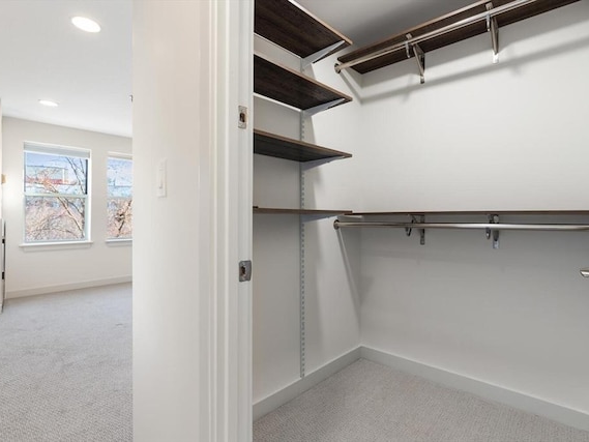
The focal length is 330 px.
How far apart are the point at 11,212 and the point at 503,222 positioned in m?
5.57

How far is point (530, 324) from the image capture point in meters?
1.76

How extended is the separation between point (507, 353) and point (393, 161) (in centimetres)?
134

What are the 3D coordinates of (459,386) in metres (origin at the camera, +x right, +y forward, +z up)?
(1.02, 2.00, -1.02)

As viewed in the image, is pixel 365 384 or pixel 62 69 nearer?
pixel 365 384

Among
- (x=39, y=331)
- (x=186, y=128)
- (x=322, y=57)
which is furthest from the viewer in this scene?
(x=39, y=331)

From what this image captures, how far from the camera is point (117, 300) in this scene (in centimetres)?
428

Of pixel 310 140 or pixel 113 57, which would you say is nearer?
pixel 310 140

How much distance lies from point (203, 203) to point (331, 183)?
1397 mm

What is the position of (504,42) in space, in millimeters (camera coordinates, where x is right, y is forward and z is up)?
(1172, 1802, 993)

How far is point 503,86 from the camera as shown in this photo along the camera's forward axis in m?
1.81

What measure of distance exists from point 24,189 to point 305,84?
15.5 ft

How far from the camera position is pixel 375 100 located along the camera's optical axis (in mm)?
2357

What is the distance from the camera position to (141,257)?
135 centimetres

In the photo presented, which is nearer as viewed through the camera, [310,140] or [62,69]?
[310,140]

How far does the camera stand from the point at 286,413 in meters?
1.81

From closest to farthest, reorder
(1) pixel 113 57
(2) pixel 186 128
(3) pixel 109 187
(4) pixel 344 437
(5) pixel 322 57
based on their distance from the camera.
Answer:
(2) pixel 186 128, (4) pixel 344 437, (5) pixel 322 57, (1) pixel 113 57, (3) pixel 109 187

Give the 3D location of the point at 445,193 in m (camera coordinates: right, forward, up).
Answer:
(0.95, 2.05, 0.18)

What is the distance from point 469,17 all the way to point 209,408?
2133 mm

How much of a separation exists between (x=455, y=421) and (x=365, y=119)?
196 cm

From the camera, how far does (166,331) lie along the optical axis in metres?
1.15

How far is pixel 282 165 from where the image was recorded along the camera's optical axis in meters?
1.91

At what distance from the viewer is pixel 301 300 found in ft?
6.63
